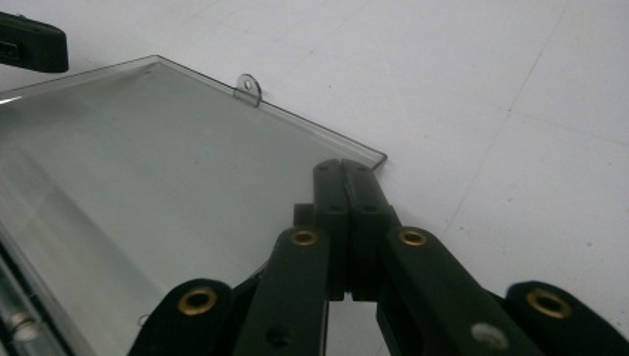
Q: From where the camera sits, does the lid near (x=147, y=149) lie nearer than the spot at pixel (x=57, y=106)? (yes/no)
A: Yes.
